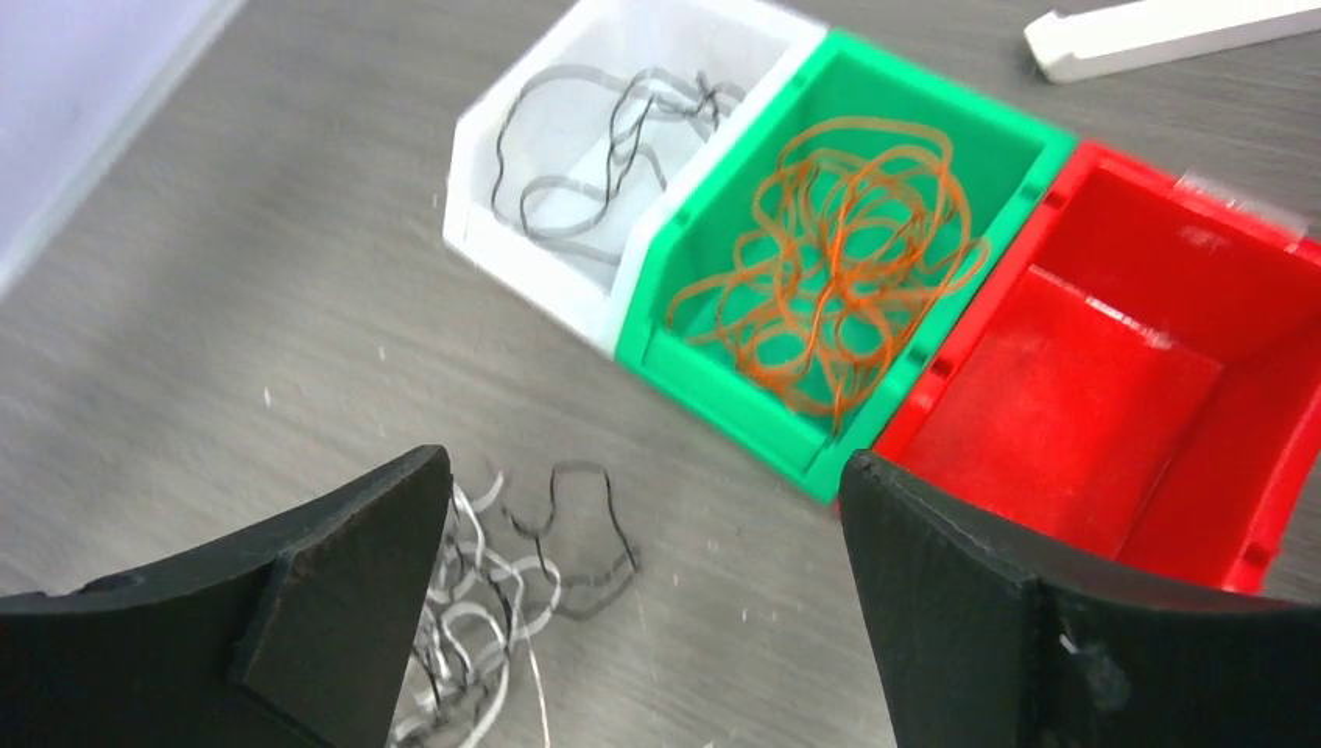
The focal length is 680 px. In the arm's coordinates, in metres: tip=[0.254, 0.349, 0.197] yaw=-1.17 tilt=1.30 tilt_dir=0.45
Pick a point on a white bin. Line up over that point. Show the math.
White bin: pixel (530, 257)
Where the gripper would land: (706, 578)
Error right in the image ≈ -0.078 m
Error up in the image ≈ 0.151 m
Image right, in the arm's axes = (cos(yaw), sin(yaw)) = (cos(-1.17), sin(-1.17)) = (0.390, -0.921)
Image up, in the arm's axes = (-sin(yaw), cos(yaw)) = (0.921, 0.390)
Move = error right × image right + error up × image up = -0.078 × (0.390, -0.921) + 0.151 × (0.921, 0.390) = (0.109, 0.131) m
Goal = tip + move = (0.254, 0.349) + (0.109, 0.131) = (0.363, 0.480) m
Distance to move = √(0.109² + 0.131²) = 0.170 m
Lined up to begin with (within 0.02 m)? 0.170 ≥ 0.02, so no
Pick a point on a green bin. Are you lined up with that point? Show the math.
Green bin: pixel (686, 366)
Where the gripper would land: (706, 578)
Error right in the image ≈ -0.002 m
Error up in the image ≈ 0.087 m
Image right, in the arm's axes = (cos(yaw), sin(yaw)) = (cos(-1.17), sin(-1.17)) = (0.390, -0.921)
Image up, in the arm's axes = (-sin(yaw), cos(yaw)) = (0.921, 0.390)
Move = error right × image right + error up × image up = -0.002 × (0.390, -0.921) + 0.087 × (0.921, 0.390) = (0.079, 0.036) m
Goal = tip + move = (0.254, 0.349) + (0.079, 0.036) = (0.333, 0.385) m
Distance to move = √(0.079² + 0.036²) = 0.087 m
Lined up (within 0.02 m)? 0.087 ≥ 0.02, so no
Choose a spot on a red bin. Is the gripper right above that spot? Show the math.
Red bin: pixel (1153, 390)
Where the gripper would land: (706, 578)
Error right in the image ≈ 0.213 m
Error up in the image ≈ 0.079 m
Image right, in the arm's axes = (cos(yaw), sin(yaw)) = (cos(-1.17), sin(-1.17)) = (0.390, -0.921)
Image up, in the arm's axes = (-sin(yaw), cos(yaw)) = (0.921, 0.390)
Move = error right × image right + error up × image up = 0.213 × (0.390, -0.921) + 0.079 × (0.921, 0.390) = (0.156, -0.165) m
Goal = tip + move = (0.254, 0.349) + (0.156, -0.165) = (0.410, 0.184) m
Distance to move = √(0.156² + (-0.165)²) = 0.227 m
Lined up (within 0.02 m)? 0.227 ≥ 0.02, so no
